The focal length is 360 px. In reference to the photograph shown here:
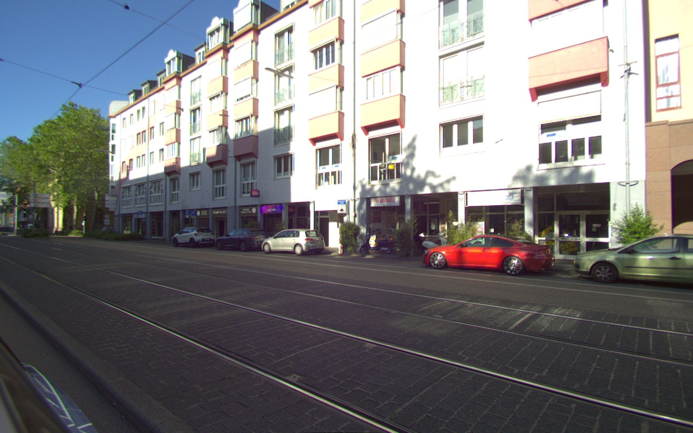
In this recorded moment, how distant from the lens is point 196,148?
33337mm

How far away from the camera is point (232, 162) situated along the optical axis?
28807 millimetres

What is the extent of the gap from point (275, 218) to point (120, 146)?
3339 centimetres

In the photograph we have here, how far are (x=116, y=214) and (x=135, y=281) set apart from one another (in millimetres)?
41138

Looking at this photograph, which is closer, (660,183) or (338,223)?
(660,183)

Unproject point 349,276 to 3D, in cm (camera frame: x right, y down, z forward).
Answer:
(33, 245, 1478)

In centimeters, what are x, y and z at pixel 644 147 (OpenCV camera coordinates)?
(1023, -224, 1216)

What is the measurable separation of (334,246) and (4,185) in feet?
265

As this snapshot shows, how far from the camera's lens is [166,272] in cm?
1475

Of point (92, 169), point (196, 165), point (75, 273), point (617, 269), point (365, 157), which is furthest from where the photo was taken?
point (92, 169)

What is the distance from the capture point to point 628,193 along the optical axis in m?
12.2

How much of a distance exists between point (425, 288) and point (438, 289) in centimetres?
41

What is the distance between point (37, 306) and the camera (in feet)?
25.6

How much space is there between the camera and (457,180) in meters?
16.5

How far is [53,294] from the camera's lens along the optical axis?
947 centimetres

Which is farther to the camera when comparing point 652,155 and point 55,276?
point 55,276

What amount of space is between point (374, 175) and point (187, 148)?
22130 mm

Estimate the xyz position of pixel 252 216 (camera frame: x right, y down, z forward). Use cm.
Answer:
(-662, 11, 2691)

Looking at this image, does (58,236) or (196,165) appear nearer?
(196,165)

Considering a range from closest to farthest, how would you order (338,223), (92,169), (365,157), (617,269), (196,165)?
(617,269), (365,157), (338,223), (196,165), (92,169)

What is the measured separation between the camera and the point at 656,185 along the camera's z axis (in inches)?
467

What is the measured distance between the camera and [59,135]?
48.2m

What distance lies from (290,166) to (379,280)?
13.6 m
